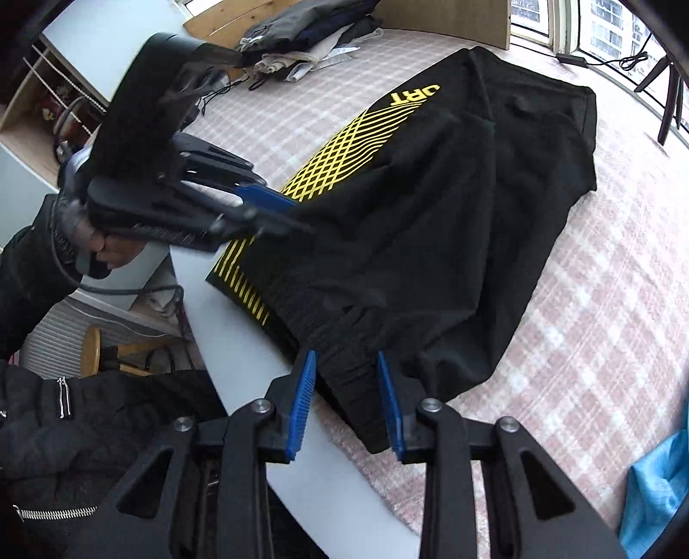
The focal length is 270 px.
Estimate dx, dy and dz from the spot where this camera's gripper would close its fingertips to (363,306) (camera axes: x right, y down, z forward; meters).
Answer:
(0.009, -0.024, 0.019)

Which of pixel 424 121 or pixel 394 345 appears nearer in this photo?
pixel 394 345

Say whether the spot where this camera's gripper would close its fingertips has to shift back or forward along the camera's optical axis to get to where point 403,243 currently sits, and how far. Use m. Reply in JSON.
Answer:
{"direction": "forward", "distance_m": 0.031}

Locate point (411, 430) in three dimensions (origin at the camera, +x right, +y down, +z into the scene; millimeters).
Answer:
(19, 43, 67)

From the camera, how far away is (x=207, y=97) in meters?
0.507

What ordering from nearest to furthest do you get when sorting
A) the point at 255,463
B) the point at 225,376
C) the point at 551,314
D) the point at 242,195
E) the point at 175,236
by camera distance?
the point at 255,463 → the point at 175,236 → the point at 551,314 → the point at 242,195 → the point at 225,376

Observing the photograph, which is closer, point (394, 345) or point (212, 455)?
point (212, 455)

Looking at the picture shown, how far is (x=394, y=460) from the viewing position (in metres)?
0.127

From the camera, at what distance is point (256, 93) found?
402 millimetres

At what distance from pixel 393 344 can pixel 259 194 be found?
128mm

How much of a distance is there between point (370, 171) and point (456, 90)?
16.5 centimetres

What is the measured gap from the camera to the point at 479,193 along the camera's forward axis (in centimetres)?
14.9

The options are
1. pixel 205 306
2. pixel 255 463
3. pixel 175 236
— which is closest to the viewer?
pixel 255 463

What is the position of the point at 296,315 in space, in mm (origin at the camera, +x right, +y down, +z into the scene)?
(-29, 18, 154)

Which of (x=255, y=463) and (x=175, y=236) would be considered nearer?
(x=255, y=463)

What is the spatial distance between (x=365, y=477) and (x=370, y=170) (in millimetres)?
211

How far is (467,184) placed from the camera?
15.5 centimetres

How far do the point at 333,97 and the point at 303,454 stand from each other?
1.298 feet

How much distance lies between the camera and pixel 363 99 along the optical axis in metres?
0.269

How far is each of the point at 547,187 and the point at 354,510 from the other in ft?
0.814

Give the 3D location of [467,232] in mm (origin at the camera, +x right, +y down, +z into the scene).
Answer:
(74, -31, 144)

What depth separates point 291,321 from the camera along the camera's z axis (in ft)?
0.502

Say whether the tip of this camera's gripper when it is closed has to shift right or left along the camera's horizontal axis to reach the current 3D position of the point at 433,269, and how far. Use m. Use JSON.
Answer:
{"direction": "right", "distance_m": 0.050}

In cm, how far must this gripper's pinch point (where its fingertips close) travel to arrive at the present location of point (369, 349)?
1.3

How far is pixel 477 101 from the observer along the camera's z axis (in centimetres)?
18.9

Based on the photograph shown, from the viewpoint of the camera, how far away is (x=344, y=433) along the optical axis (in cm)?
14.3
